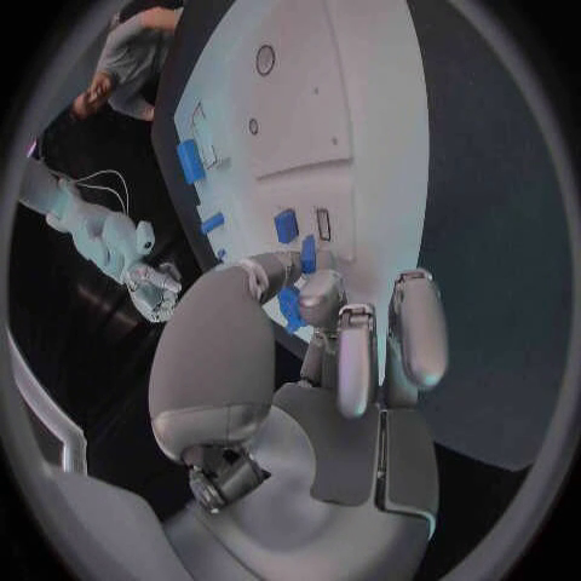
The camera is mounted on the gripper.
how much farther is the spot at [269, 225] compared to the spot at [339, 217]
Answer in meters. about 0.064m
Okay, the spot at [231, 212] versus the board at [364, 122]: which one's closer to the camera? the board at [364, 122]
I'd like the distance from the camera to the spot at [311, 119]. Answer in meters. about 0.091m
